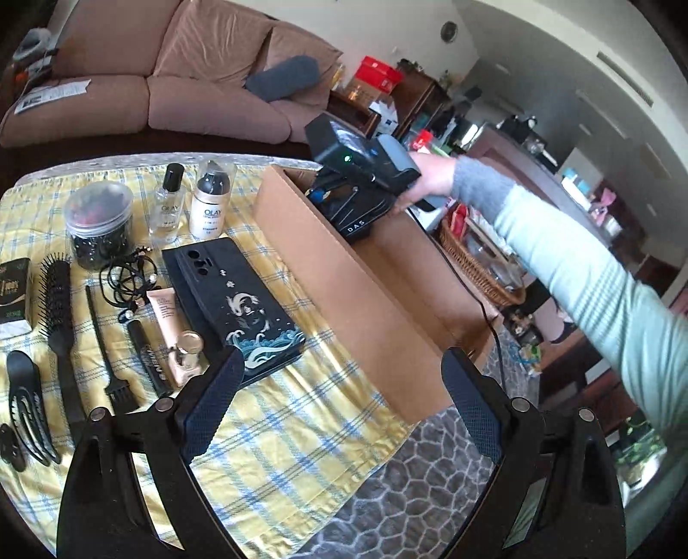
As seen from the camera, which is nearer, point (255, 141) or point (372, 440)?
point (372, 440)

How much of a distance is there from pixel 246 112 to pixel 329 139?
87.3 cm

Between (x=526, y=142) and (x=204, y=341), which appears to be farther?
(x=526, y=142)

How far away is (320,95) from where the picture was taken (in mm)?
1456

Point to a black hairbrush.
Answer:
[60,318]

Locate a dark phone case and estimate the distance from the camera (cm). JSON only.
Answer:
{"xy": [237, 301], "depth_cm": 24.4}

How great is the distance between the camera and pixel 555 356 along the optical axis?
1160 millimetres

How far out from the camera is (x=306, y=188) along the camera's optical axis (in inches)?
15.93

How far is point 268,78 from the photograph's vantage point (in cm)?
109.8

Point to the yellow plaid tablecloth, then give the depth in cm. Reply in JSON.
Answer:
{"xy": [280, 430], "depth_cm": 19.5}

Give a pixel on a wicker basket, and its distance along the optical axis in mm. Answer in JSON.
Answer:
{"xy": [478, 270], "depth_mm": 580}

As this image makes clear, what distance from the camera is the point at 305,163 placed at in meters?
0.654

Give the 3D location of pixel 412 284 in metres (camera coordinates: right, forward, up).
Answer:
(0.129, 0.474, -0.014)

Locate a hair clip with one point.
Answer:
(26, 396)

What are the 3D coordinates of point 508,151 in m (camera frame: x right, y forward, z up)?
(1.376, 1.687, 1.035)

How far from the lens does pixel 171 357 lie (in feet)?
0.547

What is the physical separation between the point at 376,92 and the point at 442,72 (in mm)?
1606

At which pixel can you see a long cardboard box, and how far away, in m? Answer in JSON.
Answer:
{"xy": [344, 275], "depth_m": 0.281}

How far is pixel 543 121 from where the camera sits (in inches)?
102.45

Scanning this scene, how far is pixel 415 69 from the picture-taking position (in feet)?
6.420

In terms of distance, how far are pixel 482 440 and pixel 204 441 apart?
0.093 metres

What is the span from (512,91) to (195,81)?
4162mm

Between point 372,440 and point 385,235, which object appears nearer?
point 372,440
